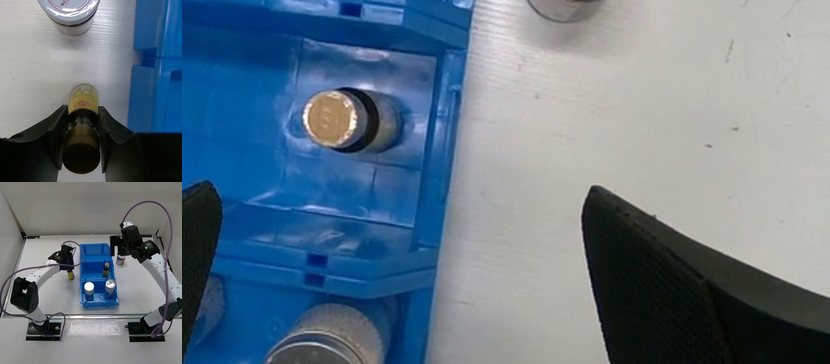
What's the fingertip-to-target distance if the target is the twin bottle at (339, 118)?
Roughly 149mm
